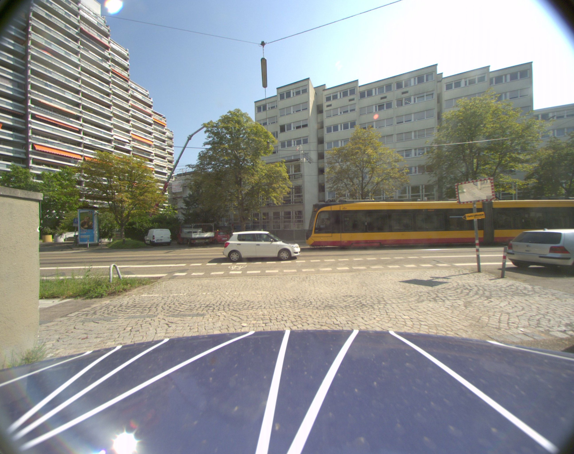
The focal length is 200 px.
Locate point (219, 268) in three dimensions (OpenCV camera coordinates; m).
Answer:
(-3.16, 1.79, 9.31)

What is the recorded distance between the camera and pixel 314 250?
15010 millimetres

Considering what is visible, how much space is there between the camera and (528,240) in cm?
710

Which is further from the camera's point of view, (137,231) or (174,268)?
(137,231)

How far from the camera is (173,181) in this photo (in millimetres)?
36304

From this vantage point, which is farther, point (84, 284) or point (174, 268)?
point (174, 268)

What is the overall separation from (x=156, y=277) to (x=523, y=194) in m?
41.1

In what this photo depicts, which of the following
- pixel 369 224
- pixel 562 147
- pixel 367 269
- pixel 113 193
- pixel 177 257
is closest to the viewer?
pixel 367 269

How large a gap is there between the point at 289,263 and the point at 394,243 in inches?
333

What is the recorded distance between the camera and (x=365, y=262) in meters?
9.96

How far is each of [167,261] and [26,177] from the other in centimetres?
4029

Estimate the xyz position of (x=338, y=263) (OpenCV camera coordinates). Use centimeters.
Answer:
(243, 166, 973)

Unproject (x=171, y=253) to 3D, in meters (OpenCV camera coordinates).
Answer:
(-8.47, 1.77, 14.65)

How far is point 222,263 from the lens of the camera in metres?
10.3

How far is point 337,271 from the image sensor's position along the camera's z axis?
840 cm

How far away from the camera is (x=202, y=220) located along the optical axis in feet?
92.0

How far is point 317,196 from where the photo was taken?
36.1 meters

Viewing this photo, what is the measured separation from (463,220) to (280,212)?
83.1ft

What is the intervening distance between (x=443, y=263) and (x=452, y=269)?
44.5 inches

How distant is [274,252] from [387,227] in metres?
11.1

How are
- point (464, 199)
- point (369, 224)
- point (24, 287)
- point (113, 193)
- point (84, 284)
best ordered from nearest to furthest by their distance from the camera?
1. point (24, 287)
2. point (84, 284)
3. point (464, 199)
4. point (369, 224)
5. point (113, 193)

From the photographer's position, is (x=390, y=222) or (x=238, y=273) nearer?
(x=238, y=273)

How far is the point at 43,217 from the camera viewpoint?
3170 centimetres
